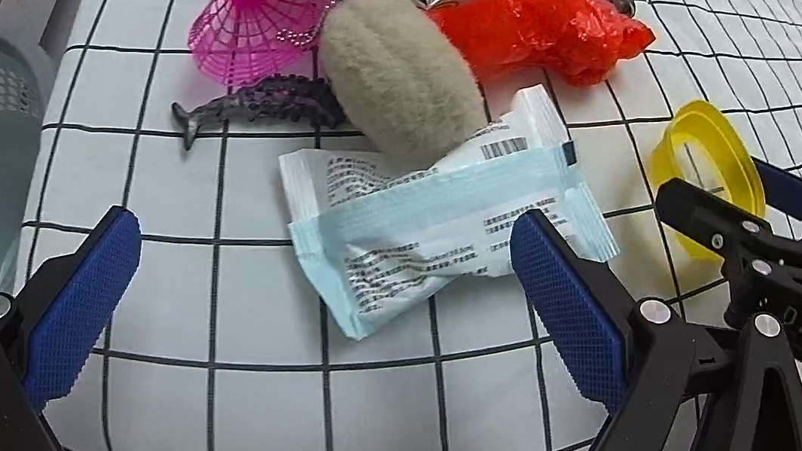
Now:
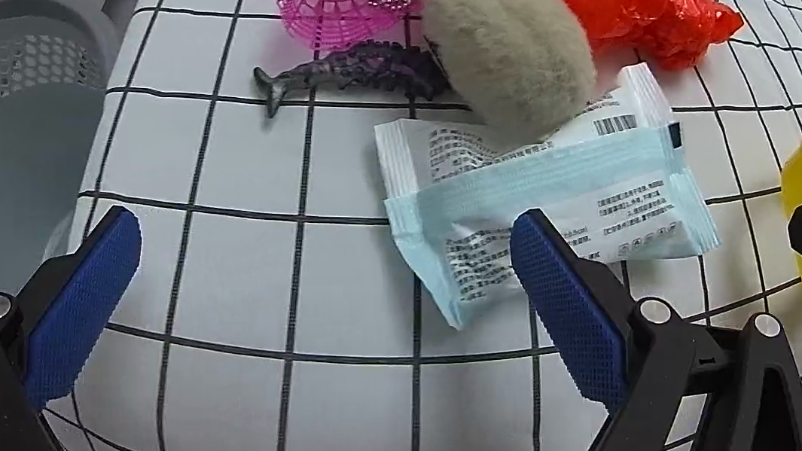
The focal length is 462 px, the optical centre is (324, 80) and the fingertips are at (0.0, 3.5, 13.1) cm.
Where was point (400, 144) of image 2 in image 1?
[302, 172]
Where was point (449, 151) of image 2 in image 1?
[342, 179]
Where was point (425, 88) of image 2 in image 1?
[328, 118]
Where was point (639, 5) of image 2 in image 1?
[539, 30]
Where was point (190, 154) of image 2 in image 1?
[118, 186]
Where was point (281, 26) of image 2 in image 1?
[195, 64]
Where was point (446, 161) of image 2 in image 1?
[340, 188]
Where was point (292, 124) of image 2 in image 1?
[207, 155]
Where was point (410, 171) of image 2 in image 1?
[312, 196]
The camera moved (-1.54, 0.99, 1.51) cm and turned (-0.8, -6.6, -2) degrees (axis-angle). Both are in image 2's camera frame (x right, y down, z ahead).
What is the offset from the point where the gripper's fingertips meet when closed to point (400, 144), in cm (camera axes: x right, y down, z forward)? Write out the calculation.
Match in image 1: (302, 172)
Lens distortion: small
With the camera's turn undone = (302, 172) rotated by (0.8, 6.6, 2) degrees = (352, 165)
Shift in x = 352 - 400 = -48 px
Pixels from centre = 352 - 324 = 28 px
Depth = (focal length * move right - pixels from centre * move ahead) / shift = (462 * (-1.54) - 28 * 1.51) / (-48) = (-711.48 - 42.28) / (-48) = -753.76 / (-48) = 15.7 cm
Right of the camera = (x - centre x) * depth / focal length = (400 - 324) * 15.7 / 462 = 2.6 cm
Down from the camera = (y - centre y) * depth / focal length = (144 - 80) * 15.7 / 462 = 2.2 cm
From the fingertips = (right, down, depth) - fingertips = (2.6, 2.2, 15.7) - (0.0, 3.5, 13.1) = (2.6, -1.3, 2.6) cm
Between the fingers? no
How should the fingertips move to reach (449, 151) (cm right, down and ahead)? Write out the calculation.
Match in image 1: (342, 179)
Lens distortion: small
With the camera's turn undone = (342, 179) rotated by (0.8, 6.6, 2) degrees = (392, 175)
Shift in x = 392 - 449 = -57 px
Pixels from centre = 392 - 324 = 68 px
Depth = (focal length * move right - pixels from centre * move ahead) / shift = (462 * (-1.54) - 68 * 1.51) / (-57) = (-711.48 - 102.68) / (-57) = -814.16 / (-57) = 14.3 cm
Right of the camera ≈ 4.0 cm
Down from the camera ≈ 2.3 cm
From the fingertips = (right, down, depth) - fingertips = (4.0, 2.3, 14.3) - (0.0, 3.5, 13.1) = (4.0, -1.2, 1.2) cm
Between the fingers? maybe
